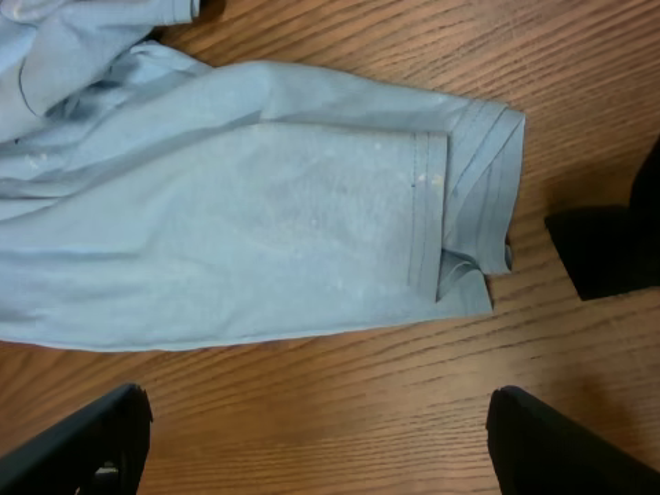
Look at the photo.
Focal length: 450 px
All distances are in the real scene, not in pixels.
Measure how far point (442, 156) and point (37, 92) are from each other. 10.1 inches
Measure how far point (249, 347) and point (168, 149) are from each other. 5.8 inches
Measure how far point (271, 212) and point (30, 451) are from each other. 8.9 inches
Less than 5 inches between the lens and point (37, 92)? No
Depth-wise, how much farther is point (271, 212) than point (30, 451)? 8.6 inches
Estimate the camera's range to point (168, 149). 11.5 inches
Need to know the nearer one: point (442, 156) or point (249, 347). Point (442, 156)
